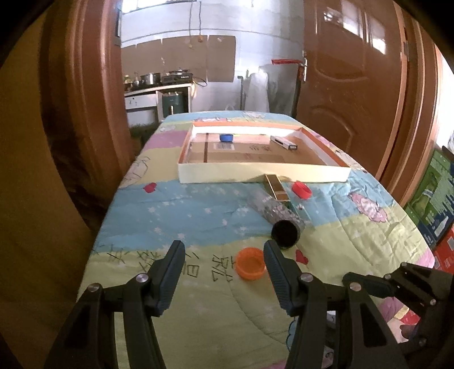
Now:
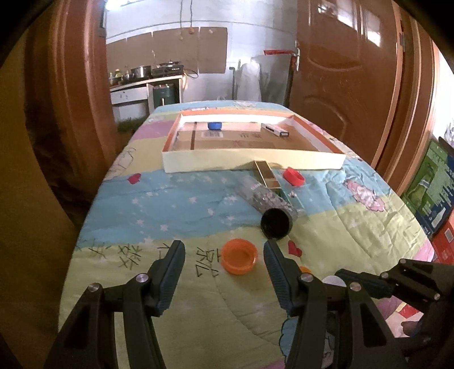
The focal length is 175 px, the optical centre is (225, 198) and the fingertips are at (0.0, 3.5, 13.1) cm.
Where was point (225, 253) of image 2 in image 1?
[239, 260]
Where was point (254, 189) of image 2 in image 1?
[265, 201]
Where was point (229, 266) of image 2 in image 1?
[243, 272]
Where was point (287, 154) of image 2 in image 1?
[296, 168]
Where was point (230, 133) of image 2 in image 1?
[241, 145]
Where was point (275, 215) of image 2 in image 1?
[285, 226]
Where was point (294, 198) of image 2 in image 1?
[302, 210]
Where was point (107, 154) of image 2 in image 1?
[121, 162]
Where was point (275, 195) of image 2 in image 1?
[285, 208]
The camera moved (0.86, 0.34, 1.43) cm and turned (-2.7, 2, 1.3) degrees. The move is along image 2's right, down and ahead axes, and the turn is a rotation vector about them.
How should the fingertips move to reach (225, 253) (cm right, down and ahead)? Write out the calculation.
In image 1: (239, 260)
Lens distortion: small
Corrected for the turn = (239, 260) rotated by (2.7, -2, -1.3) degrees = (234, 250)
Parallax in x = 234 − 225 = 9 px, too small to triangulate
Estimated depth ≈ 13.8 cm
Right of the camera ≈ 0.1 cm
Down from the camera ≈ 4.5 cm
From the fingertips = (right, down, depth) − fingertips = (0.1, 4.5, 13.8) − (0.0, 3.5, 13.1) = (0.1, 1.0, 0.7) cm
Between the fingers? maybe
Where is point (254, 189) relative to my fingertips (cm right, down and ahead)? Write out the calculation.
In image 1: (265, 201)
Lens distortion: small
Corrected for the turn = (265, 201) rotated by (2.7, -2, -1.3) degrees = (259, 192)
Parallax in x = 259 − 254 = 5 px, too small to triangulate
Estimated depth ≈ 19.0 cm
Right of the camera = (x − centre x) × depth / focal length = (254 − 225) × 19.0 / 175 = 3.1 cm
Down from the camera = (y − centre y) × depth / focal length = (189 − 198) × 19.0 / 175 = -1.0 cm
From the fingertips = (right, down, depth) − fingertips = (3.1, -1.0, 19.0) − (0.0, 3.5, 13.1) = (3.1, -4.5, 5.9) cm
Between the fingers? no
